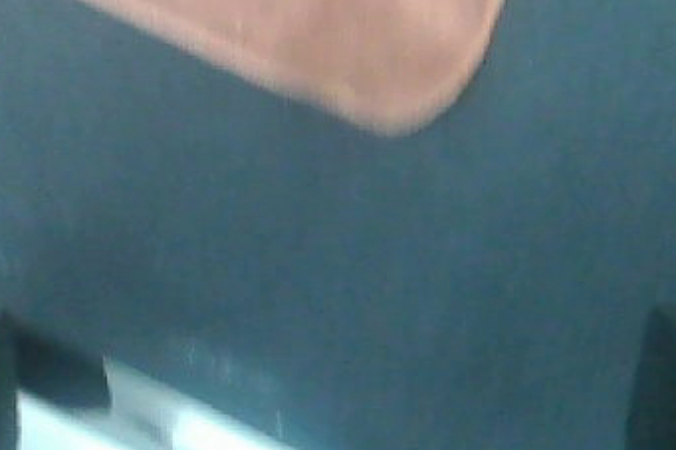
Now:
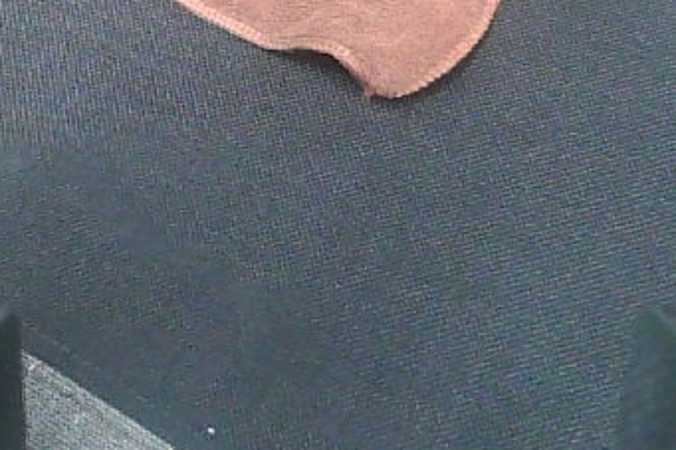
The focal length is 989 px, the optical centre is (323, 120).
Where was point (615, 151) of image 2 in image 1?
[614, 146]
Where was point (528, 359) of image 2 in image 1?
[543, 347]
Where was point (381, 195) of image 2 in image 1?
[402, 214]
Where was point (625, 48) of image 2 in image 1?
[621, 37]
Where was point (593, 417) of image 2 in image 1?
[601, 390]
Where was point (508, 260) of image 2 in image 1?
[520, 262]
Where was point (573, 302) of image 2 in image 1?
[580, 293]
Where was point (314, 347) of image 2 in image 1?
[359, 357]
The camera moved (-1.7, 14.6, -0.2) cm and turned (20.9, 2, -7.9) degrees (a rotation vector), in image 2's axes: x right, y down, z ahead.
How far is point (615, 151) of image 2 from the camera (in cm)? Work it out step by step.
Match in image 1: (614, 146)
Lens distortion: small
Without the rotation = (614, 146) rotated by (-20.9, -2, 7.9) degrees = (567, 567)
Parallax in y = 567 - 151 = 416 px
Pixels from centre = 567 - 120 = 447 px
Depth = (focal length * move down - pixels from centre * move ahead) / parallax = (989 * 14.6 - 447 * (-0.2)) / 416 = (14439.4 - (-89.4)) / 416 = 14528.8 / 416 = 34.9 cm
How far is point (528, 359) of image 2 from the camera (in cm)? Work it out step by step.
Match in image 1: (543, 347)
Lens distortion: small
Without the rotation = (543, 347) rotated by (-20.9, -2, 7.9) degrees = (476, 811)
Parallax in y = 811 - 359 = 452 px
Pixels from centre = 811 - 120 = 691 px
Depth = (focal length * move down - pixels from centre * move ahead) / parallax = (989 * 14.6 - 691 * (-0.2)) / 452 = (14439.4 - (-138.2)) / 452 = 14577.6 / 452 = 32.3 cm
